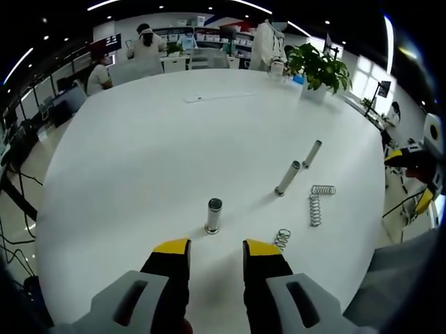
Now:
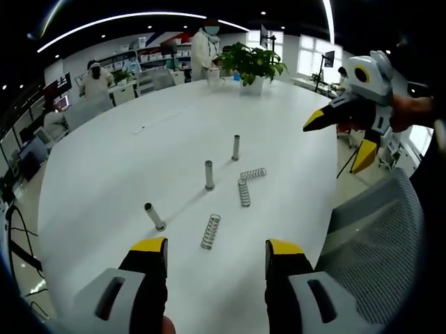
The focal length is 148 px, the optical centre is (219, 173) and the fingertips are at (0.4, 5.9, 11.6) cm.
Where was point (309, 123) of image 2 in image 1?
[390, 158]
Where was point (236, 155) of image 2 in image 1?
[309, 162]
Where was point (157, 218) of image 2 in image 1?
[215, 219]
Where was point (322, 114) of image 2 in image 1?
[400, 154]
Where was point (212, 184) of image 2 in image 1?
[284, 189]
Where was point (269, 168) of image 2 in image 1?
[338, 188]
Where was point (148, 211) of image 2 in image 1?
[215, 210]
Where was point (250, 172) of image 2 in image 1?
[322, 187]
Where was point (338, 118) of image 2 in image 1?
[408, 163]
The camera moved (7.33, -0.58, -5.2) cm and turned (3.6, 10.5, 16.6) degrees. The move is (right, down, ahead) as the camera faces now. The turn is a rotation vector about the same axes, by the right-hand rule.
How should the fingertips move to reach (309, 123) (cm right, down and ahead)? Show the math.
Match in image 1: (390, 158)
Lens distortion: too large to triangulate
Estimated depth ≈ 19.7 cm
Right of the camera ≈ 14.7 cm
Down from the camera ≈ -8.2 cm
From the fingertips = (right, down, depth) - fingertips = (14.7, -8.2, 19.7) - (0.4, 5.9, 11.6) = (14.3, -14.1, 8.1) cm
Between the fingers? no
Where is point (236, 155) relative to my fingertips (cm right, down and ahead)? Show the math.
Match in image 1: (309, 162)
Lens distortion: too large to triangulate
Estimated depth ≈ 31.4 cm
Right of the camera = (x - centre x) × depth / focal length = (236 - 219) × 31.4 / 148 = 3.6 cm
Down from the camera = (y - centre y) × depth / focal length = (155 - 173) × 31.4 / 148 = -3.8 cm
From the fingertips = (right, down, depth) - fingertips = (3.6, -3.8, 31.4) - (0.4, 5.9, 11.6) = (3.2, -9.7, 19.8) cm
Between the fingers? no
